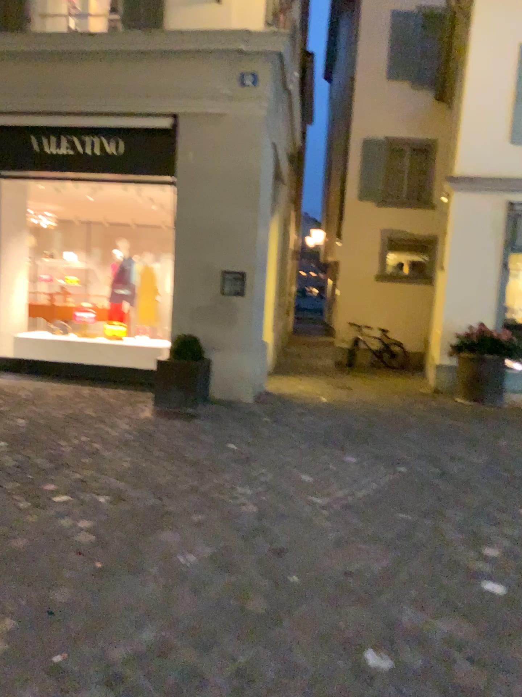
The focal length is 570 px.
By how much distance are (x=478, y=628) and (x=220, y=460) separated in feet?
7.26

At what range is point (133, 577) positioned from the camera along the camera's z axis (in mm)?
2455

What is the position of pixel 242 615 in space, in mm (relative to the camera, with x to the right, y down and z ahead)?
(-70, 1064, 2217)

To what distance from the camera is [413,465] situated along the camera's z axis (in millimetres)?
4305

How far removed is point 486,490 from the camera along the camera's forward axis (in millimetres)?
3875

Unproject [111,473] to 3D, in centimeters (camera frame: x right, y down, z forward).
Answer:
(-96, 86, 369)

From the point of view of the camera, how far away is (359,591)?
244 cm

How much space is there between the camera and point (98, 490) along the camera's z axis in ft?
11.1

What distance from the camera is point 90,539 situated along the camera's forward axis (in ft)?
9.12

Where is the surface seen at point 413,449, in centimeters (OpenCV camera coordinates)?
(128, 91, 478)

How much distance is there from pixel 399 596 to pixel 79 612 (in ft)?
4.28

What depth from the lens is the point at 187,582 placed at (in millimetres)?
2432

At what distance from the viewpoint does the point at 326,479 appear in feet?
12.6

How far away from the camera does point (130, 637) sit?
205cm

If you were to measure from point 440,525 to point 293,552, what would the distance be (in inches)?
37.6
